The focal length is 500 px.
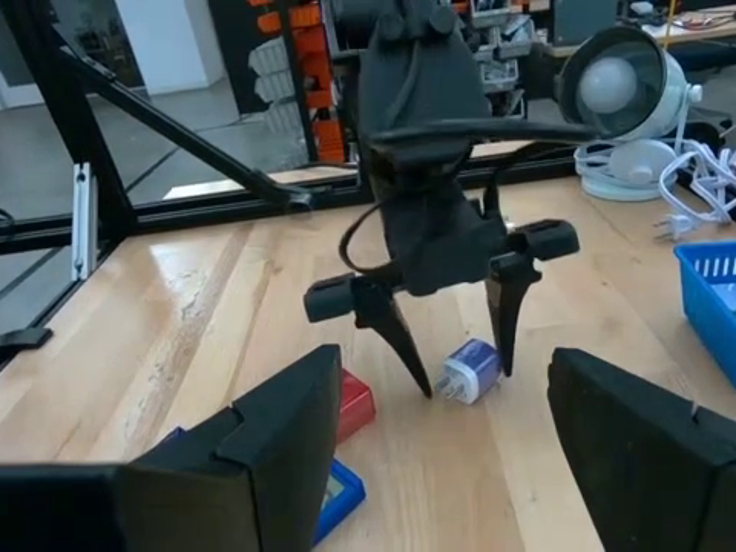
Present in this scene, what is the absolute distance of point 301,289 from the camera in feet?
1.680

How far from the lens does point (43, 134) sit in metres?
4.558

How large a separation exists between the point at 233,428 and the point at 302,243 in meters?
0.542

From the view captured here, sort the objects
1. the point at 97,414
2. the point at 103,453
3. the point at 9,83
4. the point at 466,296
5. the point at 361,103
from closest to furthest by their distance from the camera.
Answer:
1. the point at 361,103
2. the point at 103,453
3. the point at 97,414
4. the point at 466,296
5. the point at 9,83

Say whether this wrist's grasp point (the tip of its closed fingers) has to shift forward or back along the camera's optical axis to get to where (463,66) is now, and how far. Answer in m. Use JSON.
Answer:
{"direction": "forward", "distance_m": 0.128}

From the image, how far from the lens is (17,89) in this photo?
5.055 meters

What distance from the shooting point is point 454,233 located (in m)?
0.265

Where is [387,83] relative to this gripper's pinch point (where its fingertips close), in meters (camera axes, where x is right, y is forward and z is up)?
(-0.007, 0.127, 0.110)

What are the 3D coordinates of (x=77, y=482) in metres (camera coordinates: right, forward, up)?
(-0.021, 0.036, -0.015)

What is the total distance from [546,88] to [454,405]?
2376mm

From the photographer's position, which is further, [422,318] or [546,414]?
[422,318]

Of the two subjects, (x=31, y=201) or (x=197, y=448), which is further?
(x=31, y=201)

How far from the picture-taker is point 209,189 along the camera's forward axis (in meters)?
0.776

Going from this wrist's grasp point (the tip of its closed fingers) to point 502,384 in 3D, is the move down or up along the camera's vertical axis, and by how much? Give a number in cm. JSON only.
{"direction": "down", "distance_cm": 5.9}

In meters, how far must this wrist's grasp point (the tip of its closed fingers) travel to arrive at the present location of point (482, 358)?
0.241

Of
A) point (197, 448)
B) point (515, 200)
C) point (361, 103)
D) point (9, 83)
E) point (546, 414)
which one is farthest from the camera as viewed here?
point (9, 83)

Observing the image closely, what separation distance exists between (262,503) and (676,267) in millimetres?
479

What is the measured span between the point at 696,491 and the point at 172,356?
1.454 feet

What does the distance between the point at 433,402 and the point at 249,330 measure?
19.4 centimetres

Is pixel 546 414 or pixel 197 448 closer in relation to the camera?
pixel 197 448

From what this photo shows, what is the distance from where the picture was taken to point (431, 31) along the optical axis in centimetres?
23.3

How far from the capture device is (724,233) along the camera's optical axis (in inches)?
18.42

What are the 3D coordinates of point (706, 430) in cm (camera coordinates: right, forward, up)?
(4.5, 6.3, -2.1)

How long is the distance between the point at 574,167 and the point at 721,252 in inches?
12.47

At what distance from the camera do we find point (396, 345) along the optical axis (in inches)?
13.12

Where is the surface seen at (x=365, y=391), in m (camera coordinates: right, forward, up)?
(-0.001, 0.335, -0.078)

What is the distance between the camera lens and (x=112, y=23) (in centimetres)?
510.6
